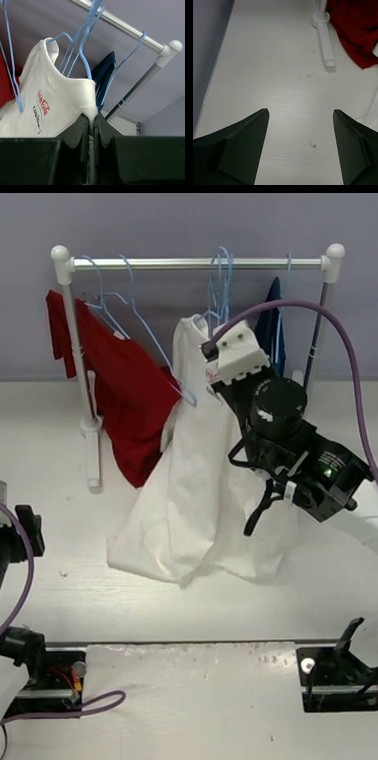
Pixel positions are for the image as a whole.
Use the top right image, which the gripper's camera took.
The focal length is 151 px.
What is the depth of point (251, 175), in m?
0.104
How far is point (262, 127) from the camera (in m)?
0.134
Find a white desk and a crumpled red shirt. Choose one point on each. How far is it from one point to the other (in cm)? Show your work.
White desk: pixel (272, 77), depth: about 42.2 cm
Crumpled red shirt: pixel (365, 31), depth: about 42.1 cm
Difference across the image: about 29.1 cm
Depth difference = 42.2 - 42.1 = 0.1 cm
Distance = sqrt(difference across the image^2 + depth difference^2) = sqrt(29.1^2 + 0.1^2) = 29.1 cm
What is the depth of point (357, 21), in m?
0.436
